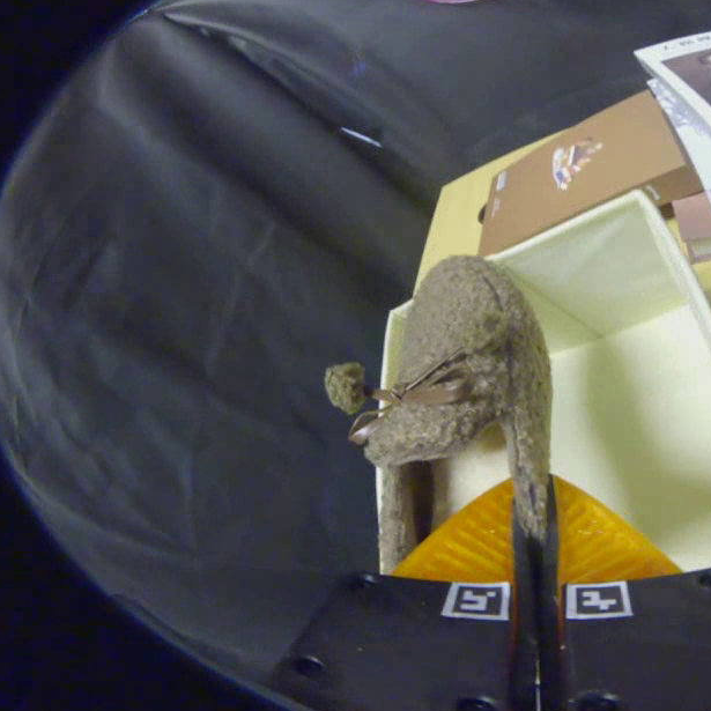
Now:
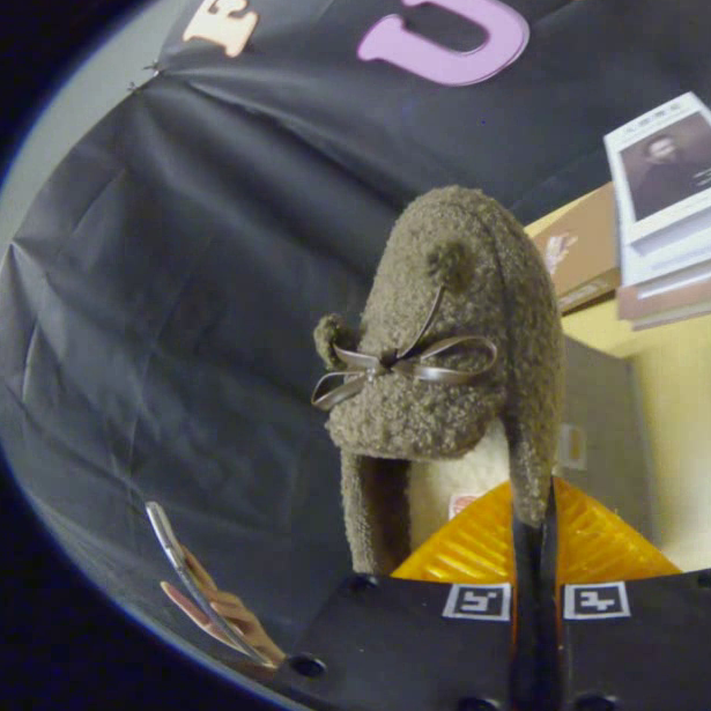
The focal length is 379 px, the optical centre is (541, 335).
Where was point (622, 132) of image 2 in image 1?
[657, 49]
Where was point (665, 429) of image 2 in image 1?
out of view
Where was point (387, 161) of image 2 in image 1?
[339, 78]
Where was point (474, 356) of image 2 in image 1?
moved
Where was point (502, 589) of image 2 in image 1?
on the gripper
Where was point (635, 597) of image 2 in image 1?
on the gripper
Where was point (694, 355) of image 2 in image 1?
out of view
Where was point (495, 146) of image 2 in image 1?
[472, 68]
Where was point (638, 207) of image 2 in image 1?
out of view
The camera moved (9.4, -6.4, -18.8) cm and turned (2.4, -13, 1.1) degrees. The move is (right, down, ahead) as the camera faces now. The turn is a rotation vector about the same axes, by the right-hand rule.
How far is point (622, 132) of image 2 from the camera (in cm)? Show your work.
Match in image 1: (657, 49)
Lens distortion: too large to triangulate
Depth by eye ≈ 51.2 cm
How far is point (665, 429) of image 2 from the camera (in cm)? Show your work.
Match in image 1: out of view, so can't triangulate
Depth by eye ≈ 39.4 cm
